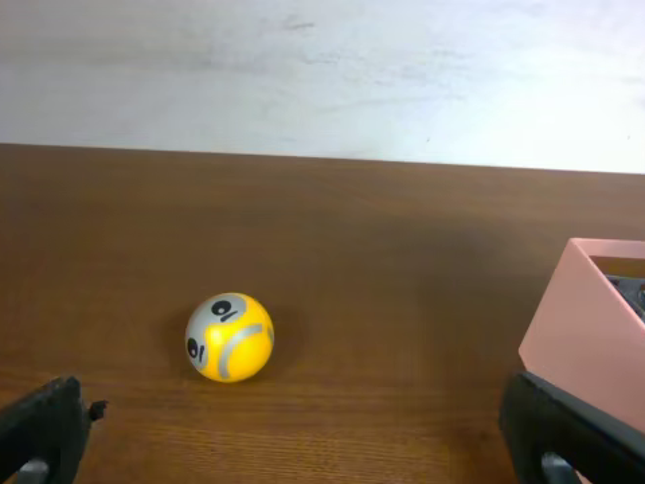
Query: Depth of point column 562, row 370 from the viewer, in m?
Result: From the viewpoint of this photo, point column 562, row 370 is 0.268m away.
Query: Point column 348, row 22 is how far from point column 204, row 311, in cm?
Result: Point column 204, row 311 and point column 348, row 22 are 41.3cm apart.
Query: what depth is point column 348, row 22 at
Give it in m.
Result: Looking through the camera, point column 348, row 22 is about 0.530m away.
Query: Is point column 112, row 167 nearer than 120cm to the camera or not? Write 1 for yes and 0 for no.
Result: 1
